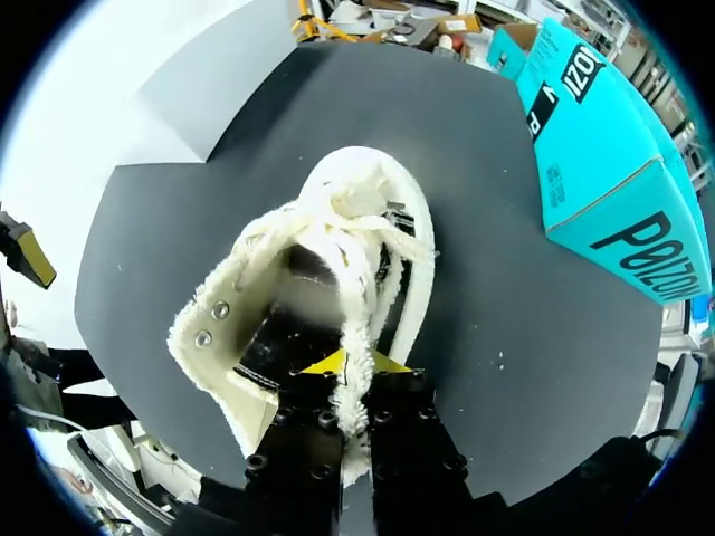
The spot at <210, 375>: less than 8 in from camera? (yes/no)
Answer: yes
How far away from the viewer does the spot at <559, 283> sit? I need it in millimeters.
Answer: approx. 171 mm
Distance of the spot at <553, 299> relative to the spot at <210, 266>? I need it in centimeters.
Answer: approx. 33 cm
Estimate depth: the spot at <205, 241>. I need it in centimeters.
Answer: approx. 20 cm
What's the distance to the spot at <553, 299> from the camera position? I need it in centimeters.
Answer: approx. 17 cm
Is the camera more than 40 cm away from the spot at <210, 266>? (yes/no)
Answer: no
